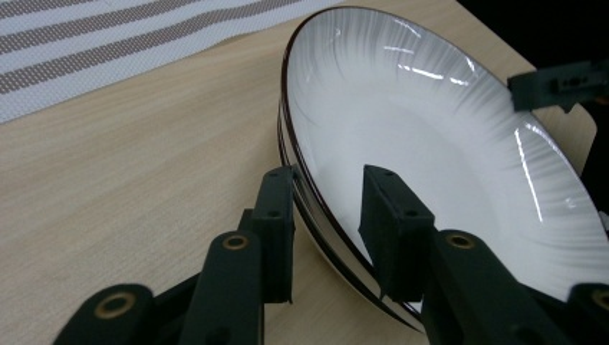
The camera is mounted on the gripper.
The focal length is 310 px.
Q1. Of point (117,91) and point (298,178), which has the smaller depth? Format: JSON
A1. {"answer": "point (298,178)"}

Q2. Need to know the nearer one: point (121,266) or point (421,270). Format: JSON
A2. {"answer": "point (421,270)"}

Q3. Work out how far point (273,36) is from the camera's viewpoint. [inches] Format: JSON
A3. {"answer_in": 8.8}

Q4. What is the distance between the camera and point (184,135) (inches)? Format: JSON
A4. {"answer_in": 6.4}

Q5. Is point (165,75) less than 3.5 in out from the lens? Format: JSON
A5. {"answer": false}

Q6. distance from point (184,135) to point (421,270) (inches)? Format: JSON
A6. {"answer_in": 5.2}

